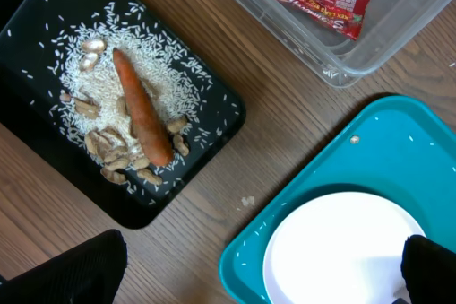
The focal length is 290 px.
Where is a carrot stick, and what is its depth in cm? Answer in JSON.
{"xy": [150, 130], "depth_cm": 29.9}
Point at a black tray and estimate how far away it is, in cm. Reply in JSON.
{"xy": [8, 89], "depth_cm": 32.2}
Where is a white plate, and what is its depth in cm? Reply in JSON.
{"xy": [332, 256], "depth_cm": 33.5}
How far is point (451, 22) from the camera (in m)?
0.294
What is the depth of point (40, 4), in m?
0.305
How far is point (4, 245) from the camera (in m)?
0.361
